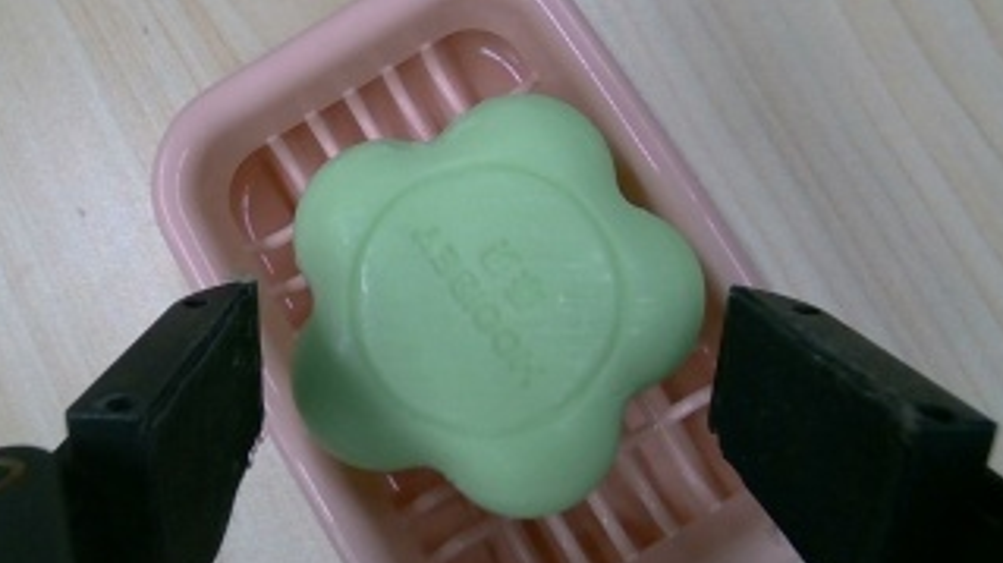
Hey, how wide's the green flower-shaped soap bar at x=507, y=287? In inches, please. About 2.2 inches.
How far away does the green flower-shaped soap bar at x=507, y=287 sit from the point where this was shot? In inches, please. It's 3.8 inches away.
